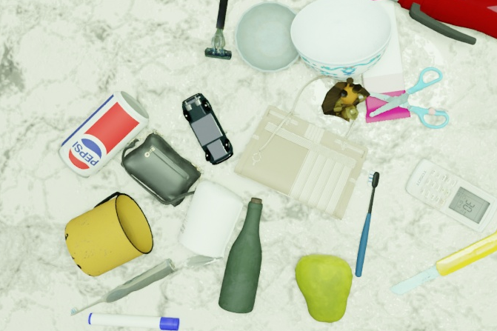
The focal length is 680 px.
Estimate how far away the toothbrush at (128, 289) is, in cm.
107.3
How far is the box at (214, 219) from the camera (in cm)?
103.3
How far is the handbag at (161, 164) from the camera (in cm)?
103.8
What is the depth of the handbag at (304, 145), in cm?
103.7
